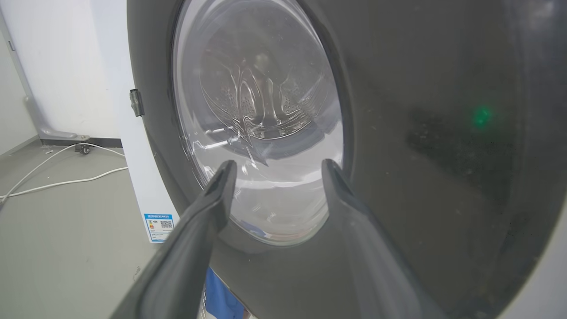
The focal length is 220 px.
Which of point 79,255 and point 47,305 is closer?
point 47,305

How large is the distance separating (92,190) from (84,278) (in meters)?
0.385

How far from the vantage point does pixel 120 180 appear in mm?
863

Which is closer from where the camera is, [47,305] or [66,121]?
[47,305]

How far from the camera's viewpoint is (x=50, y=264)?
54.8 cm

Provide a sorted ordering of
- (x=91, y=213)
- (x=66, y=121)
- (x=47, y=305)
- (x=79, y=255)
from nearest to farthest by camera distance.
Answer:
1. (x=47, y=305)
2. (x=79, y=255)
3. (x=91, y=213)
4. (x=66, y=121)

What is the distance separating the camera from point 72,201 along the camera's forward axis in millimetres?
743

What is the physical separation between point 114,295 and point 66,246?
0.250m

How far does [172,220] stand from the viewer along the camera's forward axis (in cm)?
57.0

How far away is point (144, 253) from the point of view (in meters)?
0.611

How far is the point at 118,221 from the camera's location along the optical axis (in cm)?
69.5

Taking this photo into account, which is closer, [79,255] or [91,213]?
[79,255]

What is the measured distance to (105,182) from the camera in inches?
33.50

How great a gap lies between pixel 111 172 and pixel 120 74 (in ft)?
2.348

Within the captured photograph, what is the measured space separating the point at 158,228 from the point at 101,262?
18.5 cm

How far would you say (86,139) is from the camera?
100.4cm

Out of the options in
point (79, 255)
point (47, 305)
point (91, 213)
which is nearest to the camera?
point (47, 305)

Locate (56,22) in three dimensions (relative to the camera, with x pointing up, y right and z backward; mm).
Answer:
(495, -850, -764)

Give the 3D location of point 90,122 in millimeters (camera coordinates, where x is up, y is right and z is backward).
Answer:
(145, -890, -985)

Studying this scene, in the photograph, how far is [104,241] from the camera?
62.8 centimetres

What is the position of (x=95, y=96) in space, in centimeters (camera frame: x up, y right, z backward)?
(25.3, -81.9, -93.2)

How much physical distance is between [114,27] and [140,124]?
0.562ft

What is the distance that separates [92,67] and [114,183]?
493 mm
